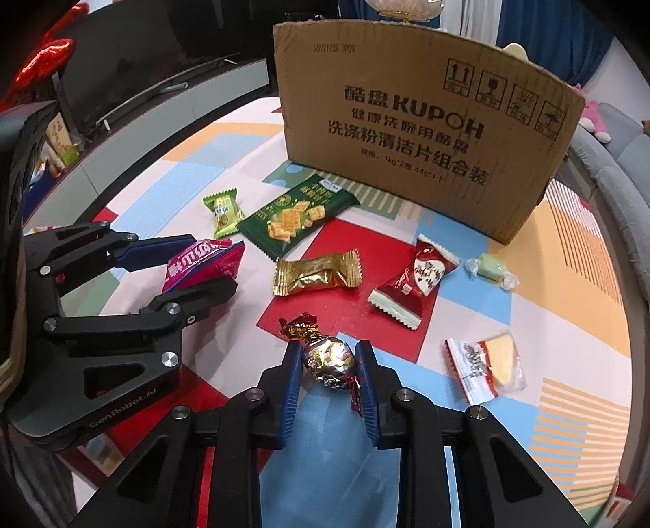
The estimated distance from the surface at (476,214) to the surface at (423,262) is 8.1 cm.
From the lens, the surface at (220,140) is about 29.8 cm away.
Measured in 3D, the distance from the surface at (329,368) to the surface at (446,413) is 5.4 cm.
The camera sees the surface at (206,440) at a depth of 6.2 cm.
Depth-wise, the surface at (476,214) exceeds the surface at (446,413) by 10.6 cm.
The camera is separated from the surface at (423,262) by 14.7 cm.
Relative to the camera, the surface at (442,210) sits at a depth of 19.4 cm.
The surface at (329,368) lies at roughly 10.5 cm from the camera.
